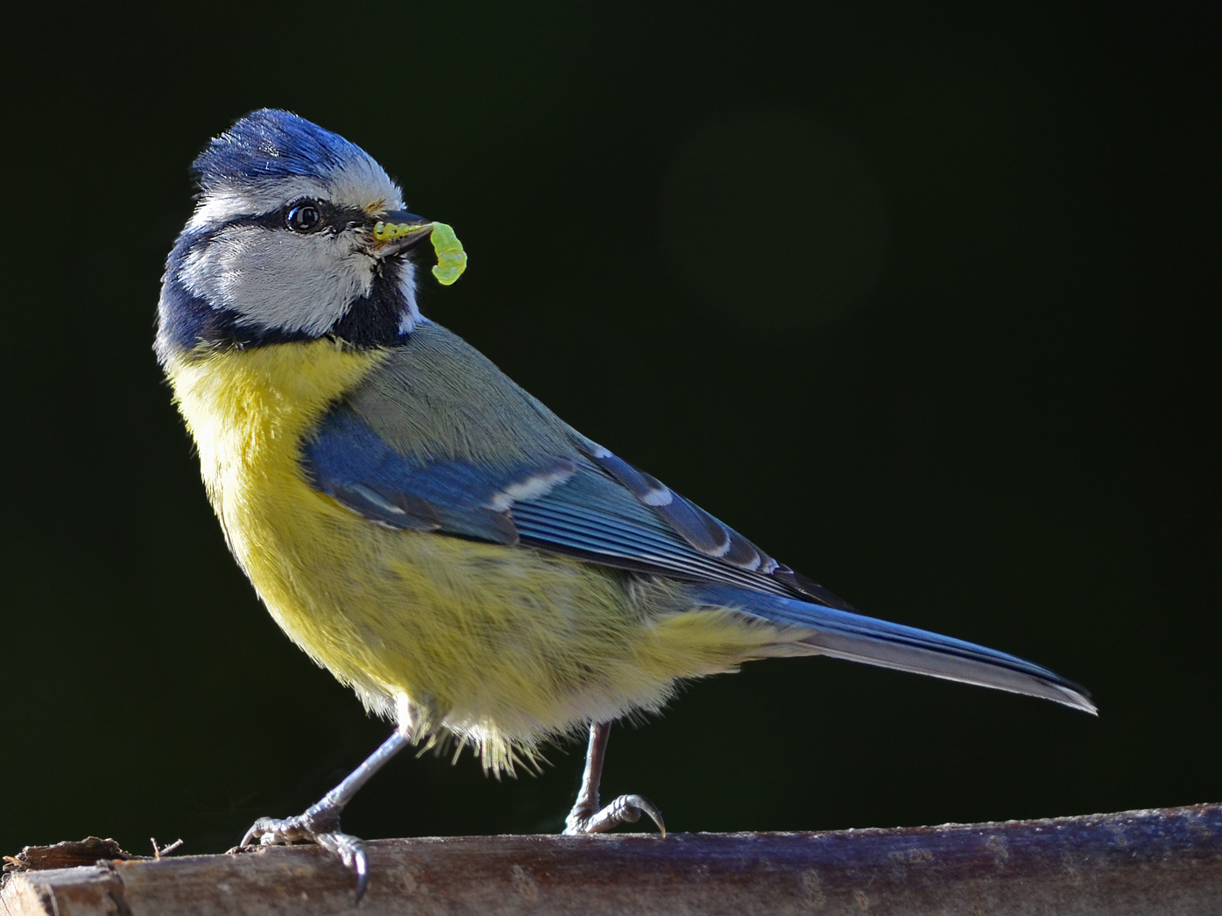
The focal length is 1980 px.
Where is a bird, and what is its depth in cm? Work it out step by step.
Location: (456, 495)
Edges: (169, 252), (1091, 706)
Apparent size = sqrt((1091 - 169)^2 + (706 - 252)^2) = 1028 px
Actual size: about 11.0 cm
Distance from the camera = focal length * actual size / apparent size = 1980 * 11.0 / 1028 = 21.2 cm
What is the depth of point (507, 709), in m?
0.206
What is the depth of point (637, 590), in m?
0.211
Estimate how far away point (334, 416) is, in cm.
21.5
